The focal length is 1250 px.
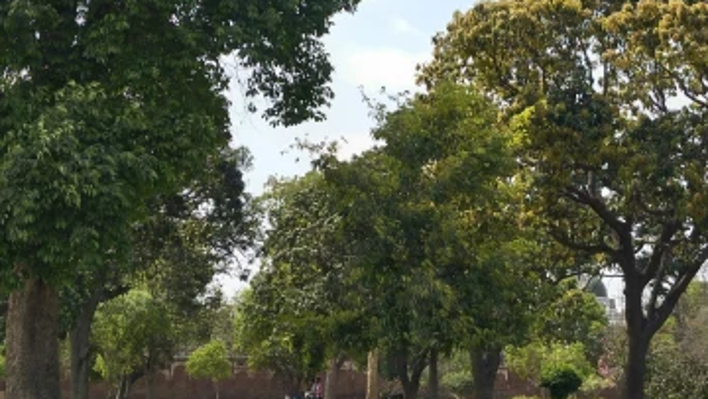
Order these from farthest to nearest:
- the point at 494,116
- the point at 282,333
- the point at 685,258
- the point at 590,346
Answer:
the point at 590,346
the point at 282,333
the point at 685,258
the point at 494,116

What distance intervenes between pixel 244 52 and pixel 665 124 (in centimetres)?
1178

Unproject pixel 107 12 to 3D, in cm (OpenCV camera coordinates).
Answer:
(-393, -298, 1990)

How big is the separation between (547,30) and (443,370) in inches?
1707

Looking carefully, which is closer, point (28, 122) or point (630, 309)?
point (28, 122)

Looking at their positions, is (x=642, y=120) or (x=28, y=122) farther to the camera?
(x=642, y=120)

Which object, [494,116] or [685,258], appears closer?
[494,116]

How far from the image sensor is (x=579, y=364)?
202 ft

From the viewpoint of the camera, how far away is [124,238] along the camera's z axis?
772 inches

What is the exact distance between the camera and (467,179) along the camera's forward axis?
81.6ft

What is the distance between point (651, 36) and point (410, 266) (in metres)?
9.10

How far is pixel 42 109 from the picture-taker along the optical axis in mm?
19086

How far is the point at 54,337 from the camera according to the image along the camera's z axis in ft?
73.9

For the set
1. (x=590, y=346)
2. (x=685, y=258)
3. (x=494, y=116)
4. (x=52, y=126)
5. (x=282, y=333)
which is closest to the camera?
(x=52, y=126)

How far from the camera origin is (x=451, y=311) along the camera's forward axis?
24229 millimetres

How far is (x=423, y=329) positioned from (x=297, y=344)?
15812 millimetres

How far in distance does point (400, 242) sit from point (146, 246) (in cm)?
1085

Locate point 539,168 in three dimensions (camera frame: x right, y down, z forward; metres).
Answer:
(4.45, -0.76, 29.78)

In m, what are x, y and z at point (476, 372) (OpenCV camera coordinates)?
(3.94, 5.50, 40.20)

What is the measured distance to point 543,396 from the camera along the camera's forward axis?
2871 inches

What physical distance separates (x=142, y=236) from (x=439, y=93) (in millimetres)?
9648

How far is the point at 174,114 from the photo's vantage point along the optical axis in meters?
20.1

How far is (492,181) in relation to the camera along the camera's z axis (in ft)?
83.7
